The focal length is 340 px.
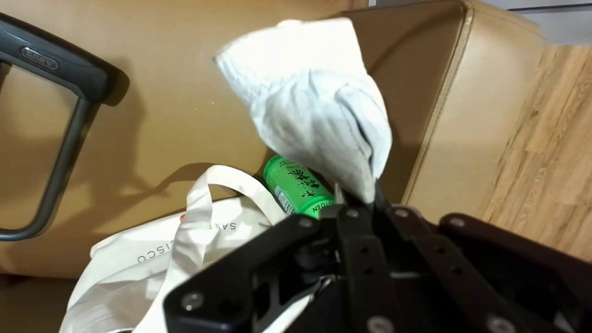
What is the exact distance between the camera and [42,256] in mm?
493

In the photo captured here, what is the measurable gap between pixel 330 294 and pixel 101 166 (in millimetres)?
460

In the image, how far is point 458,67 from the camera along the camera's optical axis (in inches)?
11.75

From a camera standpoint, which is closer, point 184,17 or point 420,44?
point 420,44

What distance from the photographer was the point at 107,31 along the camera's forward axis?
404 mm

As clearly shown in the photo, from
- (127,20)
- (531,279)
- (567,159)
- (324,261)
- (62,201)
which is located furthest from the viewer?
(567,159)

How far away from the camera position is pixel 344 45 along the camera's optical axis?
0.157 meters

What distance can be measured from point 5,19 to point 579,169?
1.942 meters

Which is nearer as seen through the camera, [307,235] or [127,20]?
[307,235]

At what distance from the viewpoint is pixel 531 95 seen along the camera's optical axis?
1.255m

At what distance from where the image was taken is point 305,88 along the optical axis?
0.150 m

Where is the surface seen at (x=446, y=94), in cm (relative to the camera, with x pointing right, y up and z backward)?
(13.3, 6.6, -30.6)

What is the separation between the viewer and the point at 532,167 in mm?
1400

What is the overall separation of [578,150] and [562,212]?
30.4 cm

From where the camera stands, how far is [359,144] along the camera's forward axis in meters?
0.145

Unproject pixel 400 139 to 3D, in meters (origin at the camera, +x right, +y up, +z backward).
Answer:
(0.107, 0.029, -0.355)

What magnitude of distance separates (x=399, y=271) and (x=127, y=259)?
0.475m

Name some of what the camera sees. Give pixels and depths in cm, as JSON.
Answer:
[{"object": "white glove", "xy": [314, 107], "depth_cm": 14.9}, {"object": "armrest", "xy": [480, 125], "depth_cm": 32.8}]
